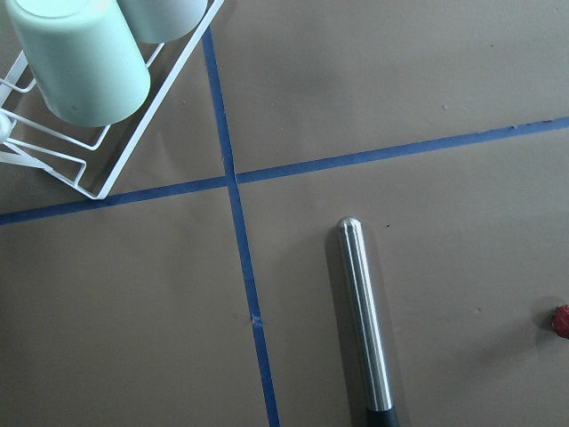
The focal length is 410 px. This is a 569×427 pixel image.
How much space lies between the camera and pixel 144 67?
297 millimetres

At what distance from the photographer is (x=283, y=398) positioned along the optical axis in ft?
1.266

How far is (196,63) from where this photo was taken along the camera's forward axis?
0.382 meters

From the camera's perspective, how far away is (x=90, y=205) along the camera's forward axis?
1.263 ft

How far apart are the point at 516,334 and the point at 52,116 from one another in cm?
47.5

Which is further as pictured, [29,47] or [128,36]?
[128,36]

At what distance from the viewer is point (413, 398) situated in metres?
0.385

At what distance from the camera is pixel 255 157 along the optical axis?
0.383 metres

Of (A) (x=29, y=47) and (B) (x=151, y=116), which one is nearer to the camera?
(A) (x=29, y=47)

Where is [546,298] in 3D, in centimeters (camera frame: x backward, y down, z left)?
(-38.2, 7.7, -24.2)

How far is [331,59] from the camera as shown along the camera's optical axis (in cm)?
38.1

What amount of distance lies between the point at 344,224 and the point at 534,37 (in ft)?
0.810

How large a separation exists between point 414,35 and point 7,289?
44.7cm

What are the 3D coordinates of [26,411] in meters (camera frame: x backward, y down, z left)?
(-0.388, 0.185, 0.244)

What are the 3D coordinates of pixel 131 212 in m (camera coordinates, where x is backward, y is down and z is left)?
(-0.385, -0.003, 0.143)

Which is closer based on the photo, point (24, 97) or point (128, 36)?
point (128, 36)

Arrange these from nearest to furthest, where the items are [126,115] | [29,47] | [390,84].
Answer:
1. [29,47]
2. [126,115]
3. [390,84]

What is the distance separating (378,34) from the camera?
1.248ft

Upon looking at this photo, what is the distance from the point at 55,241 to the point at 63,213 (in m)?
0.027

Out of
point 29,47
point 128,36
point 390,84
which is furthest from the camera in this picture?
point 390,84

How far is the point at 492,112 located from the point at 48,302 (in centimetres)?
44.9

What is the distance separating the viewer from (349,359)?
38.5 cm

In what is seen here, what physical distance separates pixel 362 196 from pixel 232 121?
0.139 meters
